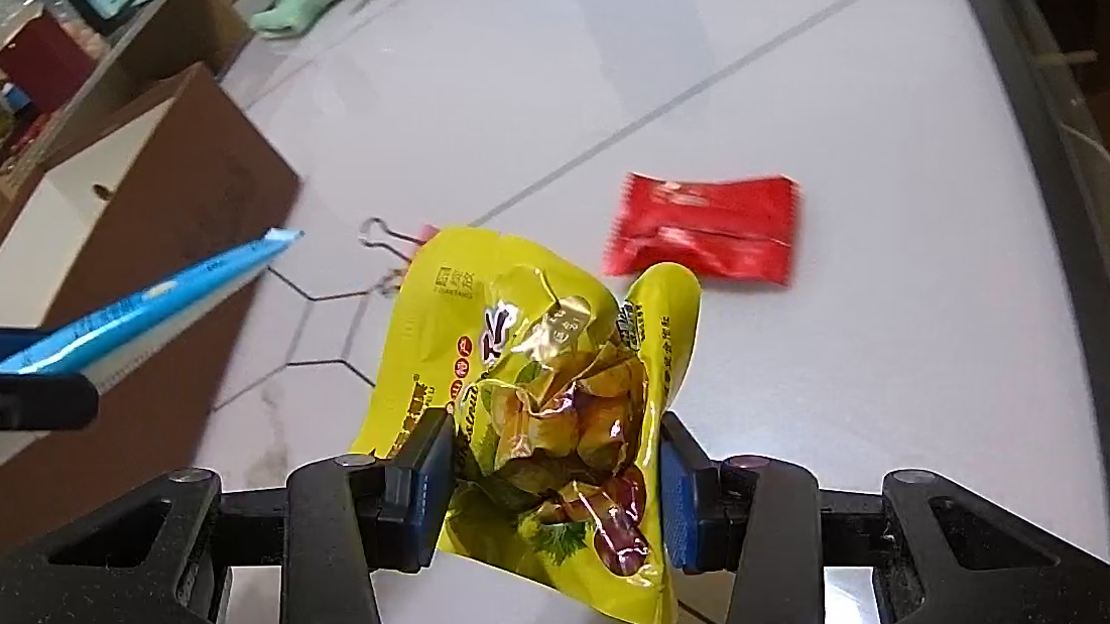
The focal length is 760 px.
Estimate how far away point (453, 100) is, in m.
0.500
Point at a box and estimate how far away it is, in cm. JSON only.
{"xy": [175, 180], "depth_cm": 41.3}
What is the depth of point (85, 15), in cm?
113.2
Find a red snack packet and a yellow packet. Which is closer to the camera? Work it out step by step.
Red snack packet: pixel (724, 230), depth ≈ 30.6 cm
Yellow packet: pixel (556, 380), depth ≈ 13.3 cm
Depths: 13.3 < 30.6
Closer: yellow packet
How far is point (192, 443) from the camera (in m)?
0.385
